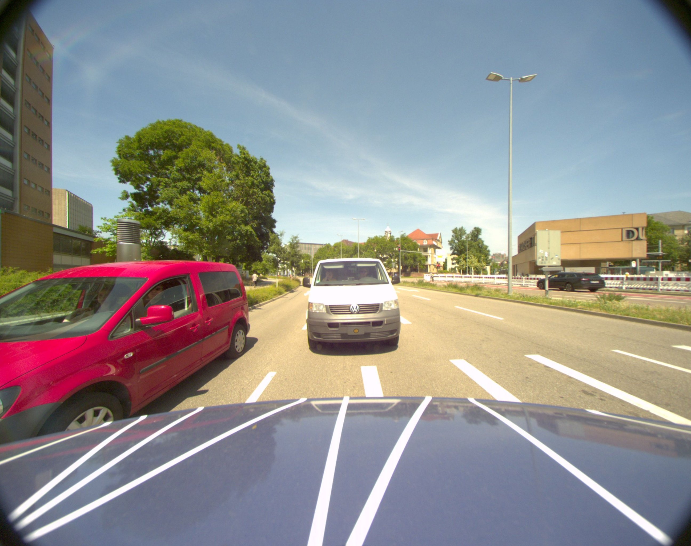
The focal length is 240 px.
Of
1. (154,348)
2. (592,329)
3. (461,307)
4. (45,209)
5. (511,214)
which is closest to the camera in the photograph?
(154,348)

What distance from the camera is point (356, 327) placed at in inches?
168

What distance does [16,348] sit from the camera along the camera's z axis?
2.27 meters

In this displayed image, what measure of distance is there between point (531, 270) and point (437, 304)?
28724mm

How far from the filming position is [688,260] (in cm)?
2038

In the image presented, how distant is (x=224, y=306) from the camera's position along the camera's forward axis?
426 cm

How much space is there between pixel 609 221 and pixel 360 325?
3664cm

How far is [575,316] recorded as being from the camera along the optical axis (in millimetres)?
8181

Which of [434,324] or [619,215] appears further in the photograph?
[619,215]

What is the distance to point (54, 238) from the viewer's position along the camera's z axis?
17673 millimetres

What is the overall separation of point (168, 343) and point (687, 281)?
82.0 feet

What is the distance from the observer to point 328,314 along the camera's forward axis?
14.4 ft

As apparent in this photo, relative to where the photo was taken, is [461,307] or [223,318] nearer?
[223,318]

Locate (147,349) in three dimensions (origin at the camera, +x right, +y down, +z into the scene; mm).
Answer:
(-2122, 788, 2583)

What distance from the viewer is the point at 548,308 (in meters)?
9.32

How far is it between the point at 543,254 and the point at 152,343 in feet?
45.7

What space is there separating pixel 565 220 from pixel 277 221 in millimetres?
34796

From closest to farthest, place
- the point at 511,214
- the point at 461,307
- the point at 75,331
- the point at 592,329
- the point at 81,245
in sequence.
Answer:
the point at 75,331 < the point at 592,329 < the point at 461,307 < the point at 511,214 < the point at 81,245

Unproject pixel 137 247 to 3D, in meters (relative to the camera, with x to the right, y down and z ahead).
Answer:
(-11.16, -1.50, 12.94)

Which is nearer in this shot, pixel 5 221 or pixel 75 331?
pixel 75 331

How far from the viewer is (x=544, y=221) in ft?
95.2

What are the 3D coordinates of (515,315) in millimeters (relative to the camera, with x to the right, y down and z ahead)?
(6054, 1436, 8734)

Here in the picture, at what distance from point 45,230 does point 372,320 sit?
24.9 meters
